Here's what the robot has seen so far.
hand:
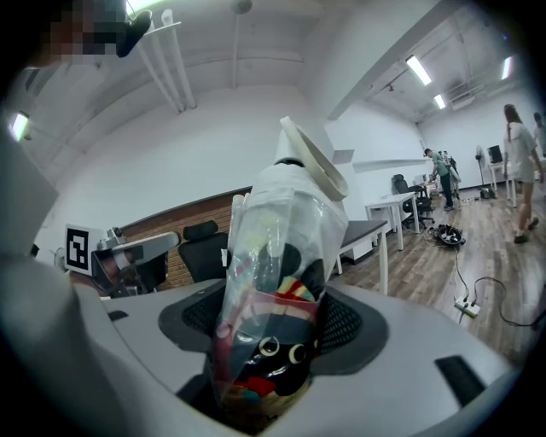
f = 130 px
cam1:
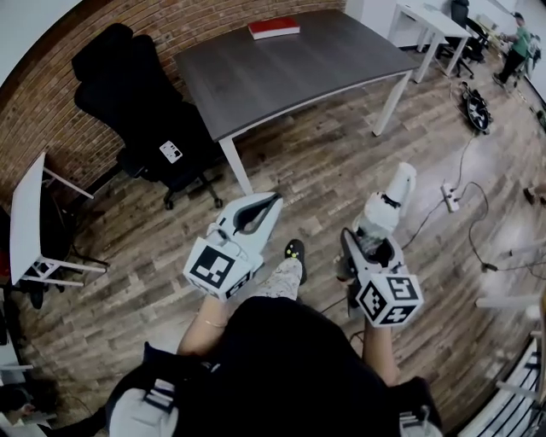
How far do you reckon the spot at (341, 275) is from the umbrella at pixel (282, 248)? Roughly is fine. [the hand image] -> Approx. 194 cm
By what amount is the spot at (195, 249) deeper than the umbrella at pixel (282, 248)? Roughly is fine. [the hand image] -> Approx. 109 cm
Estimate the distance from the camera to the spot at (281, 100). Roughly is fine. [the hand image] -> Approx. 163 cm
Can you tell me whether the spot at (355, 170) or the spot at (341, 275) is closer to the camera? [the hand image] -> The spot at (341, 275)
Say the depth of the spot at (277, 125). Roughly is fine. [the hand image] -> Approx. 158 cm
